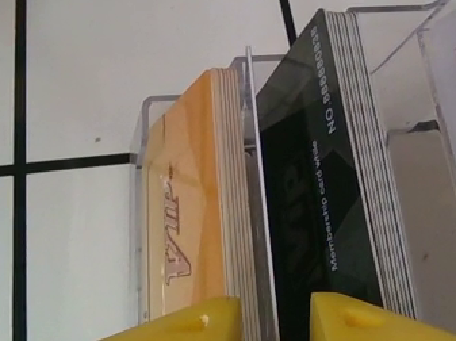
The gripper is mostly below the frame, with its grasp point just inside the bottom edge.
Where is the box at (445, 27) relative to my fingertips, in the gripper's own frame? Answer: 1.3 inches right / 1.7 inches up / 1.5 inches forward
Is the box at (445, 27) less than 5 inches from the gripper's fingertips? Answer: Yes
